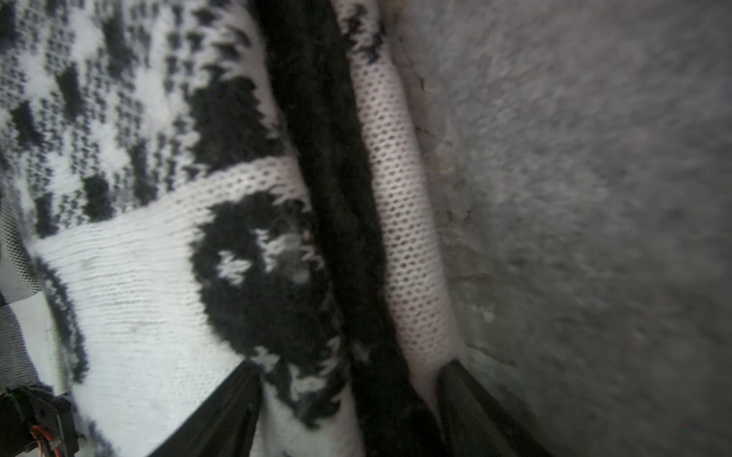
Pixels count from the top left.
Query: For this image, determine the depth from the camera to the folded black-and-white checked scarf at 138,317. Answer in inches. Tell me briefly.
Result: Depth: 4.7 inches.
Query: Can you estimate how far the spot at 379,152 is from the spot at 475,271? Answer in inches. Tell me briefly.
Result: Around 2.0 inches.
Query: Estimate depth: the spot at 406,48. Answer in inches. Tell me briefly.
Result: The camera is 3.4 inches from the spot at 406,48.
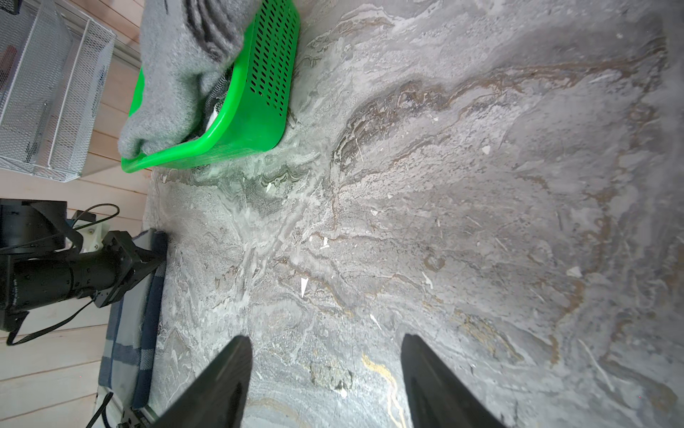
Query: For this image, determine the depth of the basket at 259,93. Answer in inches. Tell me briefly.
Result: Depth: 10.5 inches.
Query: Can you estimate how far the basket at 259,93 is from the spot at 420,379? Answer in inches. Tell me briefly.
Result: Around 11.0 inches.
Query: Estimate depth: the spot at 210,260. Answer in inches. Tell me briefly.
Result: The camera is 15.3 inches from the spot at 210,260.
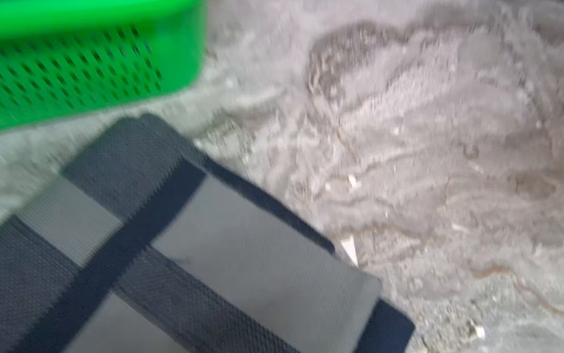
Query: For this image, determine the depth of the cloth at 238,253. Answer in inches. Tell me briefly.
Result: Depth: 7.5 inches.
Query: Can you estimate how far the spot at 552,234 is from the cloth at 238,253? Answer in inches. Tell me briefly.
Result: Around 8.7 inches.
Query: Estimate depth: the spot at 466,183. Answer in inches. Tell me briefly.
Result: The camera is 8.8 inches from the spot at 466,183.
